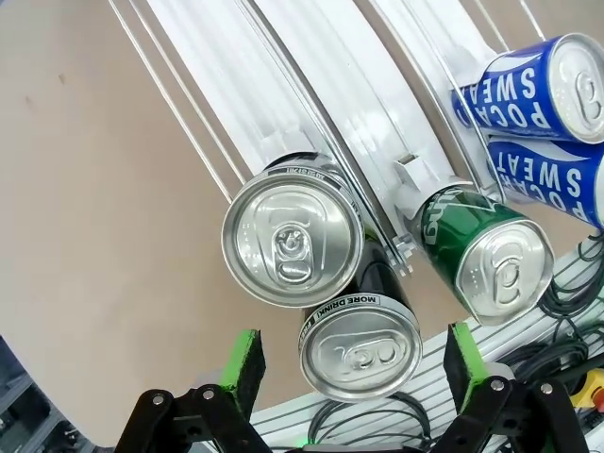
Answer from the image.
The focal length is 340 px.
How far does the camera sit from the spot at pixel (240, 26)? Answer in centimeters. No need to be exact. 22 cm
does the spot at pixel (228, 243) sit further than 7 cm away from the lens Yes
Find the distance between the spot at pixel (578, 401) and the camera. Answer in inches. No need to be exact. 18 in
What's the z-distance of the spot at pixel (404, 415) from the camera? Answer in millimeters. 515 mm
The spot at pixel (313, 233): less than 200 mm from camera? Yes
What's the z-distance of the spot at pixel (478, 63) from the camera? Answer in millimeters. 181 mm
